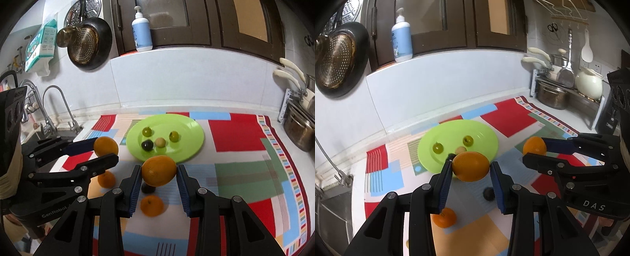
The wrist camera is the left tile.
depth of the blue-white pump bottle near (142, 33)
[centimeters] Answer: 29.0
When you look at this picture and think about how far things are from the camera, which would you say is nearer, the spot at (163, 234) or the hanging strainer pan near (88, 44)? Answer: spot at (163, 234)
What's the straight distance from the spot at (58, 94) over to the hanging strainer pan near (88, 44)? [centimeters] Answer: 38.2
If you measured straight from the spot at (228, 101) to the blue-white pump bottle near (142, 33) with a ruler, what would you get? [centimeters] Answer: 38.6
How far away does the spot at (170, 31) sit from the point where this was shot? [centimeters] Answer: 31.7
